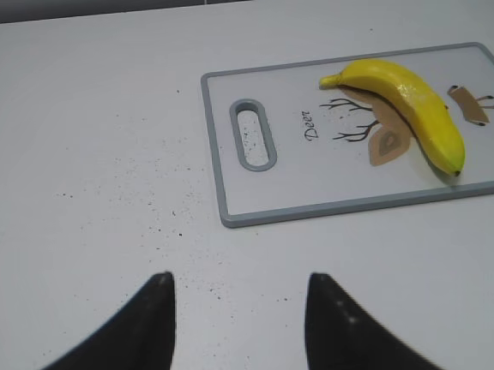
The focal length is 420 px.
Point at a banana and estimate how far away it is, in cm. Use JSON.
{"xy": [382, 77], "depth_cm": 44.7}
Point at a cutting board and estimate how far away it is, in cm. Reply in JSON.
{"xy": [302, 152], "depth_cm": 42.9}
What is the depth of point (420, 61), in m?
0.505
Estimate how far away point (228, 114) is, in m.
0.468
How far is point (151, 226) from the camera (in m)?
0.390
